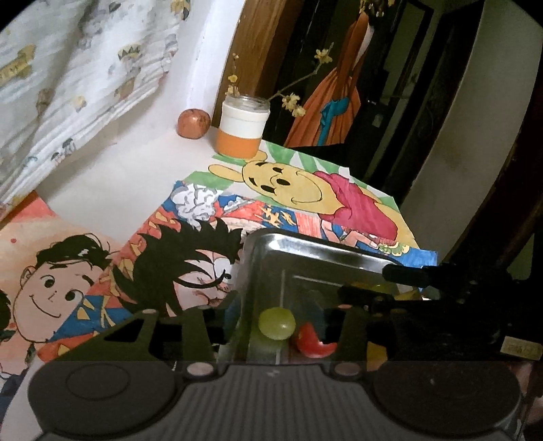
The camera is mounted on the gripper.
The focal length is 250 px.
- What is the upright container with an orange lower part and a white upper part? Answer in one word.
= Jar
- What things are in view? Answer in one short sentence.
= There is a dark tray holding round green and red items, an orange-and-white jar, a brown round object, a crumpled white piece and a cartoon-print covering.
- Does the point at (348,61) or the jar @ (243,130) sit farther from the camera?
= point at (348,61)
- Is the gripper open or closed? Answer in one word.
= Open
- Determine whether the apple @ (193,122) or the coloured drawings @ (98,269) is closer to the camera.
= coloured drawings
